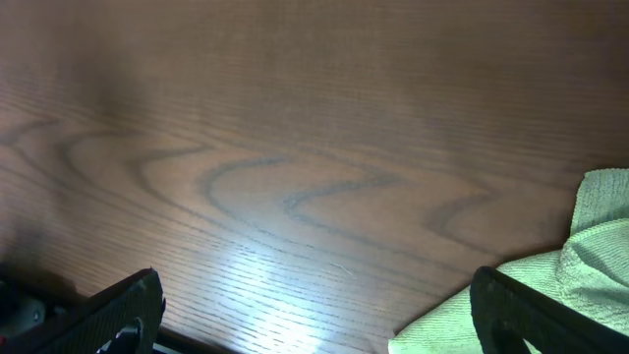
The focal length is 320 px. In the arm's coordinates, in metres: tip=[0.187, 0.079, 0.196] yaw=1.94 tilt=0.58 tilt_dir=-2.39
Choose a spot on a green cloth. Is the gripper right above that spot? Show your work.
Green cloth: at (580, 274)
Going straight down, the gripper lands at: (366, 237)
Error right in the picture ≈ 0.158 m
Error up in the picture ≈ -0.022 m
Picture right, in the arm's axes = (cos(yaw), sin(yaw)) = (cos(1.94), sin(1.94)) = (-0.361, 0.933)
Picture up, in the arm's axes = (-sin(yaw), cos(yaw)) = (-0.933, -0.361)
Move = error right × picture right + error up × picture up = 0.158 × (-0.361, 0.933) + (-0.022) × (-0.933, -0.361) = (-0.037, 0.155) m
New position = tip + move = (0.187, 0.079) + (-0.037, 0.155) = (0.150, 0.234) m
Length of the move = √((-0.037)² + 0.155²) = 0.159 m
Lined up (within 0.02 m)? 0.159 ≥ 0.02, so no
